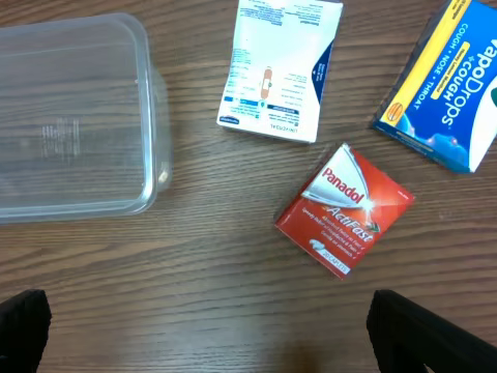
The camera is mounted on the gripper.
Please tell me how far I should go up or down in the gripper frame to center on the white packet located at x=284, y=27. (in cm)
up by 7.5
Fingertips: closer than 50 centimetres to the container located at x=37, y=96?
Yes.
What's the remaining forward stroke to the white packet (cm)? Just the number.
21.8
Where's the white packet relative to the claw, left or right?
right
